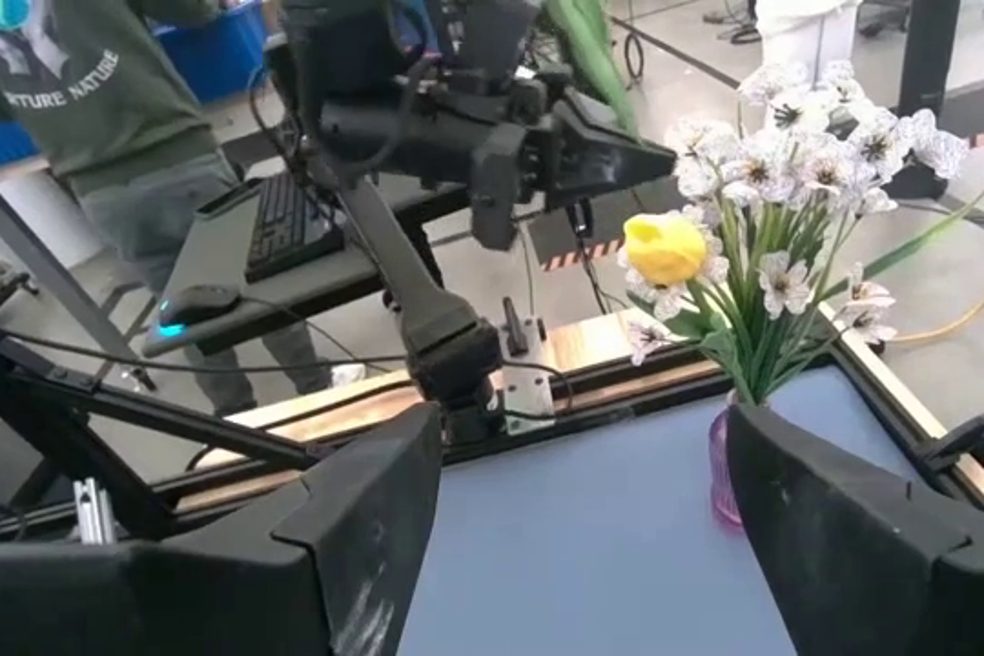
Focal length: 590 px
Euclidean distance to the yellow flower from fingertips - 18.4 cm
